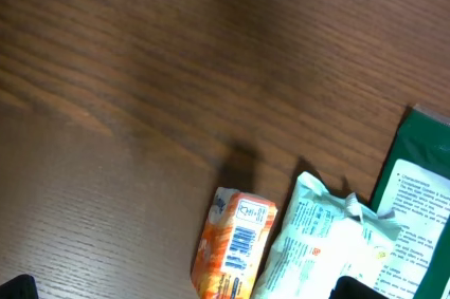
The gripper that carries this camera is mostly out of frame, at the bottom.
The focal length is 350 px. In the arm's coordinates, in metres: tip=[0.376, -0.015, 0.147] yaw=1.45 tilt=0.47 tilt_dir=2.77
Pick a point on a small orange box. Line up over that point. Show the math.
Small orange box: pixel (238, 223)
Spot straight below the gripper: (153, 220)
Gap right in the image ≈ 0.048 m
Gap up in the image ≈ 0.006 m
Image right, in the arm's axes = (cos(yaw), sin(yaw)) = (cos(1.45), sin(1.45)) = (0.121, 0.993)
Image up, in the arm's axes = (-sin(yaw), cos(yaw)) = (-0.993, 0.121)
Move = gap right × image right + gap up × image up = 0.048 × (0.121, 0.993) + 0.006 × (-0.993, 0.121) = (0.000, 0.048) m
Goal = tip + move = (0.376, -0.015) + (0.000, 0.048) = (0.376, 0.033) m
Length of the move = √(0.000² + 0.048²) = 0.048 m
Already lined up (within 0.02 m)? 0.048 ≥ 0.02, so no
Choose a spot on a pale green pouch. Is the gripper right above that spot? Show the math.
Pale green pouch: pixel (335, 242)
Spot straight below the gripper: (153, 220)
Gap right in the image ≈ 0.122 m
Gap up in the image ≈ -0.011 m
Image right, in the arm's axes = (cos(yaw), sin(yaw)) = (cos(1.45), sin(1.45)) = (0.121, 0.993)
Image up, in the arm's axes = (-sin(yaw), cos(yaw)) = (-0.993, 0.121)
Move = gap right × image right + gap up × image up = 0.122 × (0.121, 0.993) + (-0.011) × (-0.993, 0.121) = (0.026, 0.120) m
Goal = tip + move = (0.376, -0.015) + (0.026, 0.120) = (0.402, 0.105) m
Length of the move = √(0.026² + 0.120²) = 0.123 m
Lined up (within 0.02 m)? 0.123 ≥ 0.02, so no
